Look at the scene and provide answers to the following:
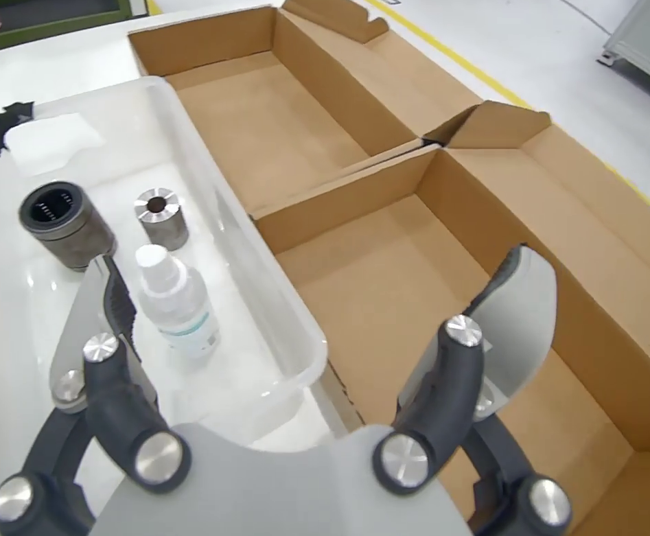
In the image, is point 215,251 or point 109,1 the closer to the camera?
point 215,251

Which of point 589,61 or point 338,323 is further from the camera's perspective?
point 589,61

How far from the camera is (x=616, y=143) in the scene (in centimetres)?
171.9

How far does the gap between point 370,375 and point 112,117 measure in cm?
33.3

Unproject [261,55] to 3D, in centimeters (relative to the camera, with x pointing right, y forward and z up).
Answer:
(-10.1, 46.9, 33.1)

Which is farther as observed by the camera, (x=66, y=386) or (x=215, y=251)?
(x=215, y=251)

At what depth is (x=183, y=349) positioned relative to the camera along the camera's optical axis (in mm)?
240

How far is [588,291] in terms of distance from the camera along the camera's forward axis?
0.277 metres

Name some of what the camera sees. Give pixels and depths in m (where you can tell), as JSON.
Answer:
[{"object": "clear rectangular plastic tray", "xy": [308, 359]}, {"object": "black ring-shaped bearing", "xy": [65, 219]}, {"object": "small white plastic bottle", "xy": [182, 303], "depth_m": 0.186}, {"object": "silver metal cylinder", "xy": [160, 217], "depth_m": 0.267}]

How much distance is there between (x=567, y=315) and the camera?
0.298 m

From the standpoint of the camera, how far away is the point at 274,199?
35.1 centimetres

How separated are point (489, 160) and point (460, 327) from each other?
1.133 feet

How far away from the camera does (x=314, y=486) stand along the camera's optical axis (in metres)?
0.059

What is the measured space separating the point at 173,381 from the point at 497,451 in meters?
0.247

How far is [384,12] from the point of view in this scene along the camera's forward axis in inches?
78.48

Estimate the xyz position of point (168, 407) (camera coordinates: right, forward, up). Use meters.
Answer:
(-0.123, 0.255, -0.109)

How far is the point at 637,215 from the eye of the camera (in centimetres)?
41.0

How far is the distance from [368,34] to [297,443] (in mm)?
635
